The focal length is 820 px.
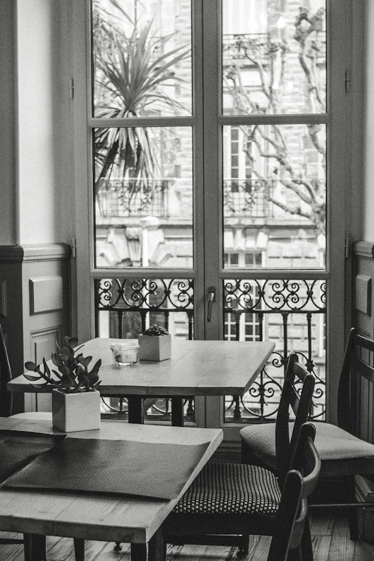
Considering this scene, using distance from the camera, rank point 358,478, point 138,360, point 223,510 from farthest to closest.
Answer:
point 358,478 → point 138,360 → point 223,510

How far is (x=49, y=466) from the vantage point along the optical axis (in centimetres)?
171

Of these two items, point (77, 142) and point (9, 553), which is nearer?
point (9, 553)

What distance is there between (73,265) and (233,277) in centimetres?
80

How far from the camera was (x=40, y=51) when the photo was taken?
3.92 m

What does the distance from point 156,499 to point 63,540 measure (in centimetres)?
210

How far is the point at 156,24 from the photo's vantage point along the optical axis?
13.1ft

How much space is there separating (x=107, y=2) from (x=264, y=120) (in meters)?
0.97

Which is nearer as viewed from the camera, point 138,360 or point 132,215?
point 138,360

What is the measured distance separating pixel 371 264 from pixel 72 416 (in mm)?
1889

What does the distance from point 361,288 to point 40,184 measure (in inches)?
62.1

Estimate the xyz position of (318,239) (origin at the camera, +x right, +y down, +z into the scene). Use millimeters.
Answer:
(627, -193, 3911)

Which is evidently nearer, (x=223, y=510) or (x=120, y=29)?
(x=223, y=510)

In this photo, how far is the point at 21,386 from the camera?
2.57 m

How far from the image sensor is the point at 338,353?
153 inches

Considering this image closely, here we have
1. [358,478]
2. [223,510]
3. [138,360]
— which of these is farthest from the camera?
[358,478]

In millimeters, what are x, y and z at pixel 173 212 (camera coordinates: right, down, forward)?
(-63, -334, 4036)

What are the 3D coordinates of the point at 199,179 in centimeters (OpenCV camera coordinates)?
(6, -49, 399)

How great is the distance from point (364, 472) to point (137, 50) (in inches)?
90.0

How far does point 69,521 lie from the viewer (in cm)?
140

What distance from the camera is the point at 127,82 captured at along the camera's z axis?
4.06 meters

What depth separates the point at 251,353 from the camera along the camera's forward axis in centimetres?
311

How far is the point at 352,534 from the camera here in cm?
340
